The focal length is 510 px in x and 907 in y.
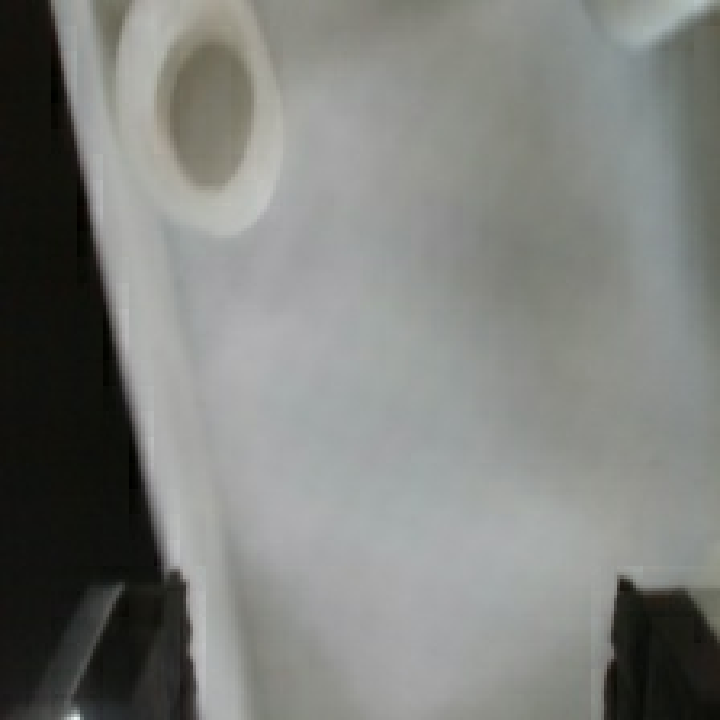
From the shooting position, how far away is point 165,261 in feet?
0.440

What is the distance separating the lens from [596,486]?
0.143 metres

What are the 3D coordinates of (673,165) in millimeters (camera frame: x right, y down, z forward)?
(83, -29, 137)

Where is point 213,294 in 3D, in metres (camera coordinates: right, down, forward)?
(-0.041, -0.009, 0.136)

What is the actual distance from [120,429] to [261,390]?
39 millimetres

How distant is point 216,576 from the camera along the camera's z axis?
140mm

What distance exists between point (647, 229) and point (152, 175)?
0.126 metres

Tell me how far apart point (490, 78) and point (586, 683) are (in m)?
0.100

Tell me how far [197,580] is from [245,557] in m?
0.013

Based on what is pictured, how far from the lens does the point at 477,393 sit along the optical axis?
0.140 m

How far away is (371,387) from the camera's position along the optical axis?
13.9cm

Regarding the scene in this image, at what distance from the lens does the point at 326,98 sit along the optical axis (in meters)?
0.134

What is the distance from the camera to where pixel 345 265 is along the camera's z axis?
0.449ft

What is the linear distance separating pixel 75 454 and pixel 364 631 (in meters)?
0.084

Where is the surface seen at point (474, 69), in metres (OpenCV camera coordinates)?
(0.029, -0.042, 0.134)

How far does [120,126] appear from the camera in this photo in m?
0.111

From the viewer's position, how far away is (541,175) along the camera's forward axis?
0.137 m

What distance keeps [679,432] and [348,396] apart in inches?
3.66
